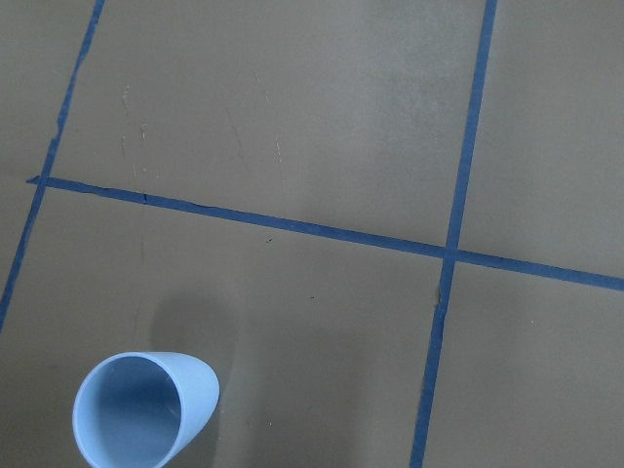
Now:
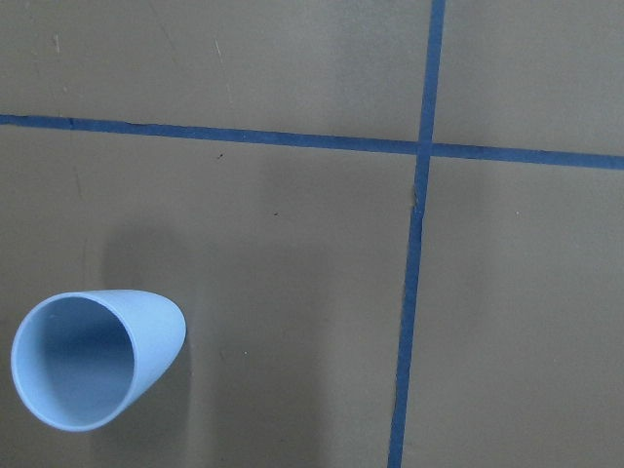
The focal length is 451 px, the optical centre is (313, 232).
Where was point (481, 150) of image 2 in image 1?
[501, 261]
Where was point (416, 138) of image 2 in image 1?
[444, 244]
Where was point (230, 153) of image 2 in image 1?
[278, 239]
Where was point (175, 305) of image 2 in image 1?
[213, 371]
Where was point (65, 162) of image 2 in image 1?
[135, 231]
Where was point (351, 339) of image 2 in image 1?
[370, 423]
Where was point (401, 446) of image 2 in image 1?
out of view
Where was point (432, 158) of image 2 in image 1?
[457, 263]
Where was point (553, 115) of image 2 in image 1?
[568, 236]
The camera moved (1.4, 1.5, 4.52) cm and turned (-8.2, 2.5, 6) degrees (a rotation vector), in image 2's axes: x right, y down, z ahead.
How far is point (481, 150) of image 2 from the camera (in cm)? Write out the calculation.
Same point in image 1: (501, 261)
Lens distortion: small
Corrected for the turn = (501, 261) rotated by (8.2, -2.5, -6) degrees = (478, 178)
Parallax in y = 178 - 150 = 28 px
Pixels from centre = 178 - 232 = -54 px
Depth = (focal length * move down - pixels from centre * move ahead) / parallax = (451 * 1.5 - (-54) * 4.52) / 28 = (676.5 - (-244.08)) / 28 = 920.58 / 28 = 32.9 cm
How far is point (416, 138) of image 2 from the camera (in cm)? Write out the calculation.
Same point in image 1: (444, 244)
Lens distortion: small
Corrected for the turn = (444, 244) rotated by (8.2, -2.5, -6) degrees = (421, 167)
Parallax in y = 167 - 138 = 29 px
Pixels from centre = 167 - 232 = -65 px
Depth = (focal length * move down - pixels from centre * move ahead) / parallax = (451 * 1.5 - (-65) * 4.52) / 29 = (676.5 - (-293.8)) / 29 = 970.3 / 29 = 33.5 cm
